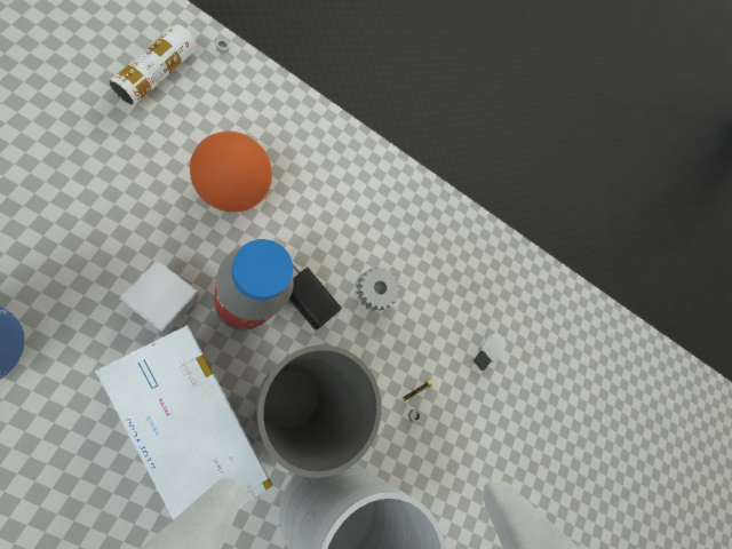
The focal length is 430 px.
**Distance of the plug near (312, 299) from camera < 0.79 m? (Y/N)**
Y

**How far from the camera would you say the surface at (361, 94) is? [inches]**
The surface at (361, 94) sits about 45.9 in away.

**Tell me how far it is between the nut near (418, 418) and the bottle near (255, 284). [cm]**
My estimate is 19.8 cm.

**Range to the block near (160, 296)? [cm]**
Maybe 27.5 cm.

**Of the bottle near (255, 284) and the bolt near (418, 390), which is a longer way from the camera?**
The bolt, it's more distant.

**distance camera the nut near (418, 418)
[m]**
Looks like 0.349 m.

